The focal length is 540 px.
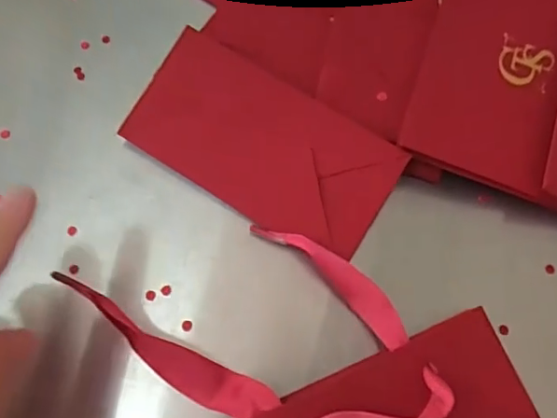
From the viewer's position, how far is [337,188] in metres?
0.275

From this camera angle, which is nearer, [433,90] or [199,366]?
[199,366]

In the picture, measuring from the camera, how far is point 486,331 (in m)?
0.248

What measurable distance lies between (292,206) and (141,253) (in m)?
0.123

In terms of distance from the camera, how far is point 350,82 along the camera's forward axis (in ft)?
0.944

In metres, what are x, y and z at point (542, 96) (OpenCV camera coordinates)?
(0.138, -0.059, 0.282)

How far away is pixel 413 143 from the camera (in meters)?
0.274

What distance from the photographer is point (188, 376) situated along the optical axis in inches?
9.71

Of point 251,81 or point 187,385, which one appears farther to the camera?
point 251,81

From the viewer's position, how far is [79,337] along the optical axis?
0.329 meters

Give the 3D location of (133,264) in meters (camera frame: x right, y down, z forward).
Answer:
(-0.093, 0.036, 0.345)

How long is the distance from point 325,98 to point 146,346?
153 millimetres

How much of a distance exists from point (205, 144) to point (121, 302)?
12.9cm

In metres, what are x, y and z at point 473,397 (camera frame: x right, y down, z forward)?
(0.088, 0.086, 0.244)

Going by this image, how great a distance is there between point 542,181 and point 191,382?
0.195m

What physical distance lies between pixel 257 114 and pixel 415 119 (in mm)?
82

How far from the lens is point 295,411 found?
231mm

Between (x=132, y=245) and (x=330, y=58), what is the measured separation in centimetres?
16.9

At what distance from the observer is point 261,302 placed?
1.313ft

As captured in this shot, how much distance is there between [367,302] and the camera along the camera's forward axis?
25.8cm
